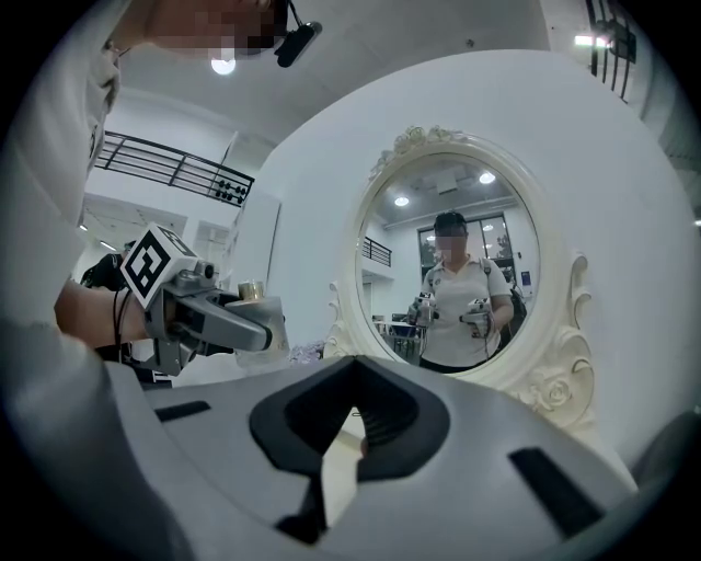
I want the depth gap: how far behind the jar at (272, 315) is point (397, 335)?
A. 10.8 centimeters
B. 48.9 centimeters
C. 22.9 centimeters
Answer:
C
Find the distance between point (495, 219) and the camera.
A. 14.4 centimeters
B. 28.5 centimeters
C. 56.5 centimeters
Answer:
B
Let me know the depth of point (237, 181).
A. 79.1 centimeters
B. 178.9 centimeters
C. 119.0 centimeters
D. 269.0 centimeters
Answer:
D
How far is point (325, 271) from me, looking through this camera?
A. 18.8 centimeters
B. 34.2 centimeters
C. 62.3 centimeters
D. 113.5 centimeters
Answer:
C
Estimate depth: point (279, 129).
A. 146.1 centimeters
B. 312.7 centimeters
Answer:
B
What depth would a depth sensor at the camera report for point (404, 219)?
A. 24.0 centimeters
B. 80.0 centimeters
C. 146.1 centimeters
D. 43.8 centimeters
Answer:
D
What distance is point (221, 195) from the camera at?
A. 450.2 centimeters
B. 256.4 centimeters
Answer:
B
